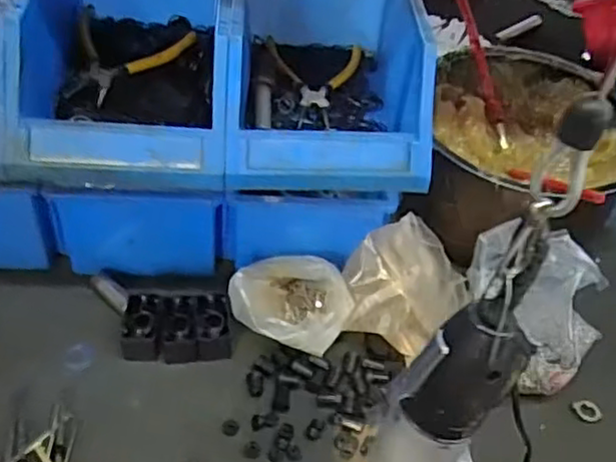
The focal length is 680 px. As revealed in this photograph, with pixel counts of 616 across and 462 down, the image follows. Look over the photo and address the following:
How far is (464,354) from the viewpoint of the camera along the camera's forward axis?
0.28m

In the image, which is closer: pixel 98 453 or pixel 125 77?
pixel 98 453

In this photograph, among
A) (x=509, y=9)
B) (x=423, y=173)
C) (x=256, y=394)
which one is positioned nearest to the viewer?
(x=423, y=173)

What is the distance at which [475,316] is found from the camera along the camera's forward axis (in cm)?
27.5

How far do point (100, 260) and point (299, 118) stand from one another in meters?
0.23

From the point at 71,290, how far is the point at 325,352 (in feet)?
0.80

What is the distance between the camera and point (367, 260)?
613 millimetres

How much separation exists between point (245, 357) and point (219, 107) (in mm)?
222

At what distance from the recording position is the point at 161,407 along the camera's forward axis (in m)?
0.57

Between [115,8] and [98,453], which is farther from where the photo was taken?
[115,8]

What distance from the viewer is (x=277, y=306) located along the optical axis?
0.64 m

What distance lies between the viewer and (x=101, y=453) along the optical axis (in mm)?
530

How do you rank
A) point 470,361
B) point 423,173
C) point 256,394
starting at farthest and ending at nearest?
point 256,394 > point 423,173 > point 470,361

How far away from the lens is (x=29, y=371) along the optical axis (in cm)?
57.6

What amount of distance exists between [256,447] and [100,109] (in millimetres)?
304

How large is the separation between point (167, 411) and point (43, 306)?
158 millimetres

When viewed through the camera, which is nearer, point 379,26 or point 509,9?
point 379,26

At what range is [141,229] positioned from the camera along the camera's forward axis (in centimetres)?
63.8

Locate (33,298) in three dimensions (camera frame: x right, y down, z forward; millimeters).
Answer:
(-251, 62, 629)

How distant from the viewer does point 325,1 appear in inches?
26.38

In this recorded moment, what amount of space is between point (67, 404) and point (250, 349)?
0.16 m

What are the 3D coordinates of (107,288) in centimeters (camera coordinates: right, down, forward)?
(-18.4, 5.3, 62.9)

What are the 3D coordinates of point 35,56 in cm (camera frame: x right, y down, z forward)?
(-19.9, -12.7, 50.6)
